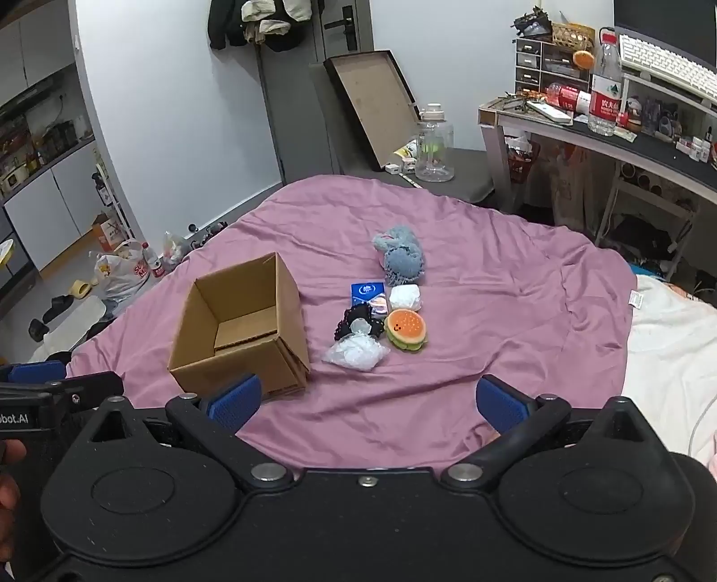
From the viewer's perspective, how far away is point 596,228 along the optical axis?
2.731ft

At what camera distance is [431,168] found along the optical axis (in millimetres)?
888

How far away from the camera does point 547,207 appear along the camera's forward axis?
1.035 m

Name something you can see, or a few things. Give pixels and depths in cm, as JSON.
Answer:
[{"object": "bottle", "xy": [606, 90], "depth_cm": 42.3}]

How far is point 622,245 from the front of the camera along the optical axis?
2.655 feet

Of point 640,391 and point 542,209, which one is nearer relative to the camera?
point 640,391

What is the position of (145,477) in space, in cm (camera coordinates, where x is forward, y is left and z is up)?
(4.6, 4.2, -3.4)

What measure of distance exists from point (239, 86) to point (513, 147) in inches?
55.73

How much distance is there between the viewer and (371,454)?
1.164 ft

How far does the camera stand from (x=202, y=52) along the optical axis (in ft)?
3.850

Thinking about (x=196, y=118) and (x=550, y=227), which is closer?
(x=550, y=227)

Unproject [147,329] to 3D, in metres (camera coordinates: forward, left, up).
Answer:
(0.561, 0.438, -0.067)

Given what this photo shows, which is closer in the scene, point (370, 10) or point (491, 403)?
point (491, 403)

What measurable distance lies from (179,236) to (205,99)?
2.366 ft

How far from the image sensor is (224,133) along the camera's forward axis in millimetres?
1504

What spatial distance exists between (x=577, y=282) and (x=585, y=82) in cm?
60.4

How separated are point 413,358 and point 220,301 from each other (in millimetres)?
329

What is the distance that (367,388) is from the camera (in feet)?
1.316
